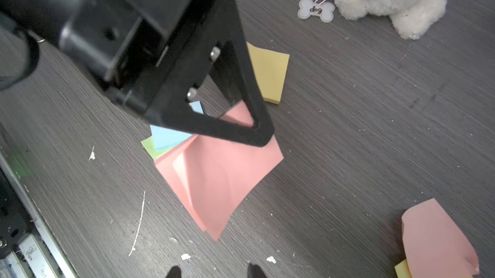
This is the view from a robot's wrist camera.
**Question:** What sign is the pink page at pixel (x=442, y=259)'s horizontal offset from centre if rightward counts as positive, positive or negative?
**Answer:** positive

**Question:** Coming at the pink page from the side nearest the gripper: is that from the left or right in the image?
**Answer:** left

